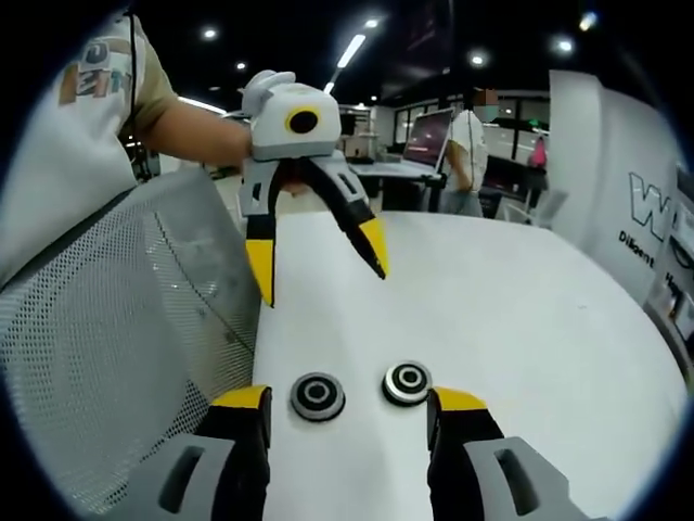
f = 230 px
<question>Tell me the distance from the viewpoint to the spot at pixel x=505, y=107.</question>
<answer>About 196 cm.</answer>
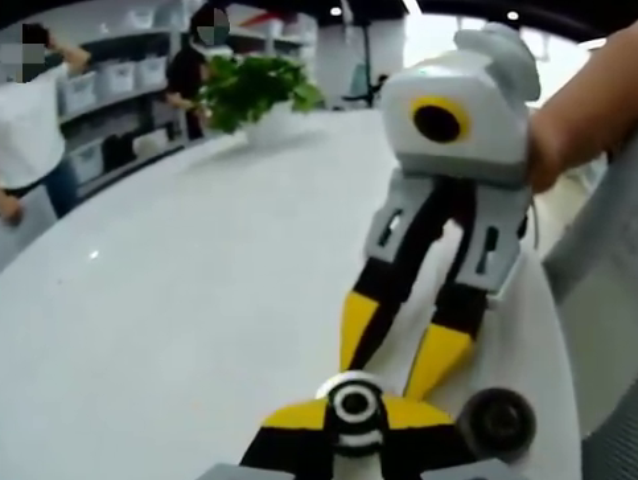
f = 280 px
<question>Tell me the distance from the viewpoint to the spot at pixel x=525, y=324.</question>
<answer>About 16 cm.</answer>
